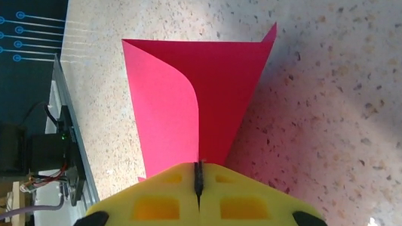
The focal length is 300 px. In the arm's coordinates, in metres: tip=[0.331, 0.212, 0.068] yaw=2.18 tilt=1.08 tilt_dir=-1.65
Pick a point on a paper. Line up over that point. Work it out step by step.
Paper: pixel (202, 85)
Where the gripper would land: (316, 159)
Error right in the image: about -0.017 m
Error up in the image: about 0.031 m
Image right, in the arm's axes = (cos(yaw), sin(yaw)) = (cos(2.18), sin(2.18)) = (-0.572, 0.820)
Image up, in the arm's axes = (-sin(yaw), cos(yaw)) = (-0.820, -0.572)
Move = error right * image right + error up * image up = -0.017 * (-0.572, 0.820) + 0.031 * (-0.820, -0.572) = (-0.016, -0.032) m
New position = tip + move = (0.331, 0.212) + (-0.016, -0.032) = (0.315, 0.180) m
Length of the move = sqrt((-0.016)^2 + (-0.032)^2) = 0.036 m
Lined up before the move (within 0.02 m)? 0.036 >= 0.02, so no
